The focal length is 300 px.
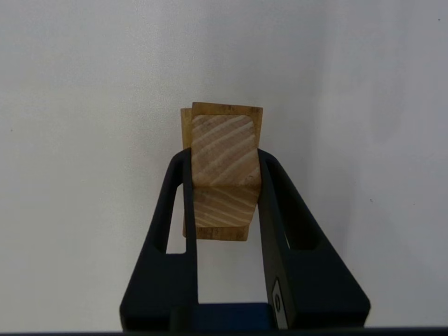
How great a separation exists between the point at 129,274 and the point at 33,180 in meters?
0.078

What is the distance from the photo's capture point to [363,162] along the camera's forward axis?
0.579 ft

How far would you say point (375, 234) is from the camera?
0.186 m

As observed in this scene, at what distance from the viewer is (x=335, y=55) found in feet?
0.536

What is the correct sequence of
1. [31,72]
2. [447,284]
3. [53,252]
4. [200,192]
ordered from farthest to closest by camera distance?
[447,284]
[53,252]
[31,72]
[200,192]

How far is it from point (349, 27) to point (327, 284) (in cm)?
14.2

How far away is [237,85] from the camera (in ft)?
0.531

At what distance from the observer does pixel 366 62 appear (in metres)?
0.166

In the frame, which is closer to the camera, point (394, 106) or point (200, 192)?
point (200, 192)

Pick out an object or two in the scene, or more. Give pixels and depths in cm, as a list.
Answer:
- flat block (218, 231): 12.6 cm
- little triangle block (225, 158): 10.9 cm

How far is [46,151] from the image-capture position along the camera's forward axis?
160mm

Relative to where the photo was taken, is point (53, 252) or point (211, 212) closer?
point (211, 212)

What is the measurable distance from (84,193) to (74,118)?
4.2 centimetres

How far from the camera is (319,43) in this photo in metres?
0.162

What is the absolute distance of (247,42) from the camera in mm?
158

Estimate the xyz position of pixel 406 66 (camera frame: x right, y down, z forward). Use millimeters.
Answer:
(97, -54, 168)

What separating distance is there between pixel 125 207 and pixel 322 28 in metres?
0.144

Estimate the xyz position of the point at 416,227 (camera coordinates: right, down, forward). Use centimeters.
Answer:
(11.6, 3.6, 18.8)
